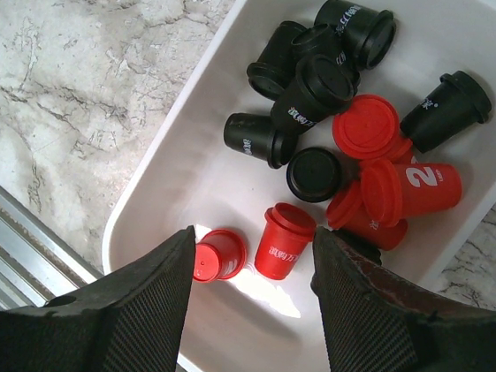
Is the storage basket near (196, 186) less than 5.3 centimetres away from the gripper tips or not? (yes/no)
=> No
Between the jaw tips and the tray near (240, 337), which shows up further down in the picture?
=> The tray near (240, 337)
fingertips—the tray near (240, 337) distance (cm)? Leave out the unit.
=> 12.3
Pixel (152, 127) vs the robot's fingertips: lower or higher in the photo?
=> Higher
